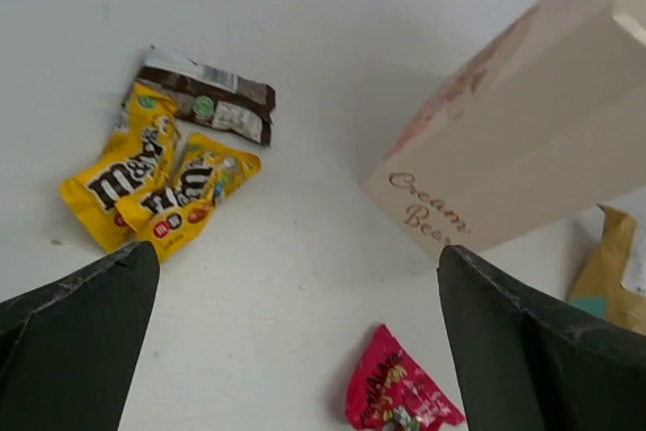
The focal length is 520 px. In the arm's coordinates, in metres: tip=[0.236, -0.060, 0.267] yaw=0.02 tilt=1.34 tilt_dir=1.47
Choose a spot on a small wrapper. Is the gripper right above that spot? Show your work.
Small wrapper: pixel (400, 392)
Spot straight below the gripper: (142, 355)
Error right in the picture ≈ 0.197 m
Error up in the picture ≈ -0.019 m
Picture right, in the arm's axes = (cos(yaw), sin(yaw)) = (cos(0.02), sin(0.02)) = (1.000, 0.020)
Picture up, in the arm's axes = (-sin(yaw), cos(yaw)) = (-0.020, 1.000)
Move = error right × picture right + error up × picture up = 0.197 × (1.000, 0.020) + (-0.019) × (-0.020, 1.000) = (0.197, -0.015) m
Target = tip + move = (0.236, -0.060) + (0.197, -0.015) = (0.433, -0.075) m
Length of the move = √(0.197² + (-0.015)²) = 0.198 m
Lined up (within 0.02 m)? 0.198 ≥ 0.02, so no
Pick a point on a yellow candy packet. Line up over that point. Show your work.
Yellow candy packet: pixel (153, 186)
Spot straight below the gripper: (142, 355)
Error right in the picture ≈ -0.013 m (measured in the arm's xy plane; from this camera angle, the point appears right of the landing spot)
Error up in the picture ≈ 0.114 m
Picture right, in the arm's axes = (cos(yaw), sin(yaw)) = (cos(0.02), sin(0.02)) = (1.000, 0.020)
Picture up, in the arm's axes = (-sin(yaw), cos(yaw)) = (-0.020, 1.000)
Move = error right × picture right + error up × picture up = -0.013 × (1.000, 0.020) + 0.114 × (-0.020, 1.000) = (-0.015, 0.114) m
Target = tip + move = (0.236, -0.060) + (-0.015, 0.114) = (0.221, 0.054) m
Length of the move = √((-0.015)² + 0.114²) = 0.115 m
Lined up before moving (within 0.02 m)? 0.115 ≥ 0.02, so no
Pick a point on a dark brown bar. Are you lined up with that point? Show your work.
Dark brown bar: pixel (209, 97)
Spot straight below the gripper: (142, 355)
Error right in the picture ≈ 0.021 m
Error up in the picture ≈ 0.205 m
Picture right, in the arm's axes = (cos(yaw), sin(yaw)) = (cos(0.02), sin(0.02)) = (1.000, 0.020)
Picture up, in the arm's axes = (-sin(yaw), cos(yaw)) = (-0.020, 1.000)
Move = error right × picture right + error up × picture up = 0.021 × (1.000, 0.020) + 0.205 × (-0.020, 1.000) = (0.017, 0.205) m
Target = tip + move = (0.236, -0.060) + (0.017, 0.205) = (0.253, 0.145) m
Length of the move = √(0.017² + 0.205²) = 0.206 m
Lined up (within 0.02 m)? 0.206 ≥ 0.02, so no
